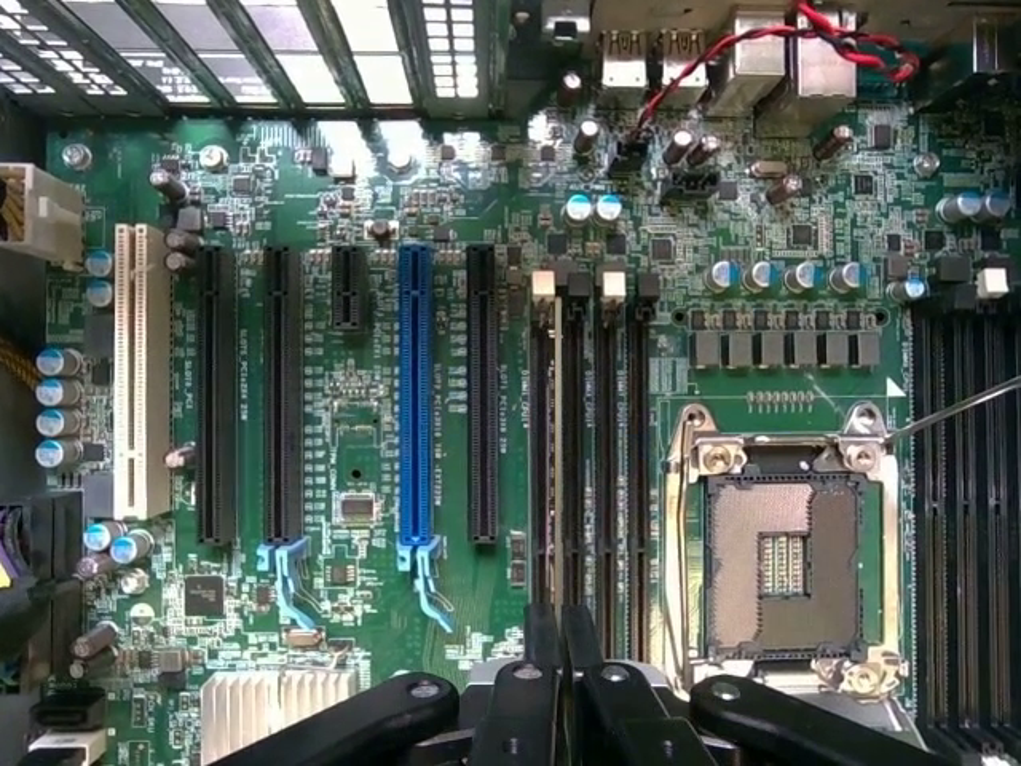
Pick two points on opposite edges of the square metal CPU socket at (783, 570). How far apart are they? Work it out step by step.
Real size ≈ 7.7 cm
Edge pixels: (783, 433), (783, 674)
Size in pixels = 674 − 433 = 241 px
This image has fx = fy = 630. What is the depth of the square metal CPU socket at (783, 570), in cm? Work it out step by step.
Depth = focal length × real size / size in pixels = 630 × 7.7 / 241 = 20.1 cm
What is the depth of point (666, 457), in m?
0.199
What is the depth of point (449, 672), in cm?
19.7
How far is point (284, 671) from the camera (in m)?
0.193
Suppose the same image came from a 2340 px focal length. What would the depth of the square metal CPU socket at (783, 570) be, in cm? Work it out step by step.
Depth = focal length × real size / size in pixels = 2340 × 7.7 / 241 = 74.8 cm
